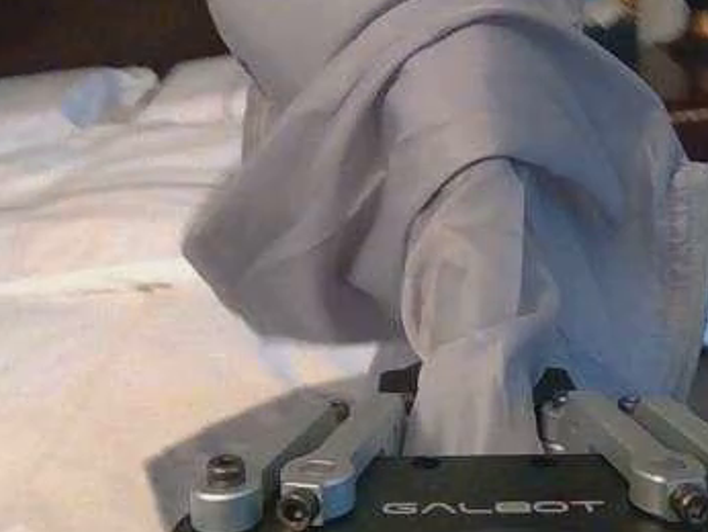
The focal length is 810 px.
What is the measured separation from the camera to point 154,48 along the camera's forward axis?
1.979 m

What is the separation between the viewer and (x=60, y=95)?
5.890 ft

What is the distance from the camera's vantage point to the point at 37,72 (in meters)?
2.050

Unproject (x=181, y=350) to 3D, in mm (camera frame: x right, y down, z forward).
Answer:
(-178, 87, 868)

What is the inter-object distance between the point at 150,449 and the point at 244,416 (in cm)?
8.5

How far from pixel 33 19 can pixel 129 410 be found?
4.944 feet

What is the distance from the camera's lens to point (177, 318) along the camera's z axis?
93.0 centimetres

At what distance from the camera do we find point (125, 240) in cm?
104.0

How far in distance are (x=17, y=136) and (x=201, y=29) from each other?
497mm

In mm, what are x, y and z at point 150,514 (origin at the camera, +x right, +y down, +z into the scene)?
(-158, 194, 667)

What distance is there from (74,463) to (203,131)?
0.707 metres

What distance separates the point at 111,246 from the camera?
1.039m

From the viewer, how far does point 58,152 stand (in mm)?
1348

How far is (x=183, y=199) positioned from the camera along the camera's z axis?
109.0 centimetres

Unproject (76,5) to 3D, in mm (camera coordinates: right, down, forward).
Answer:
(-664, -628, 1952)

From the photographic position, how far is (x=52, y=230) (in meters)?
1.095
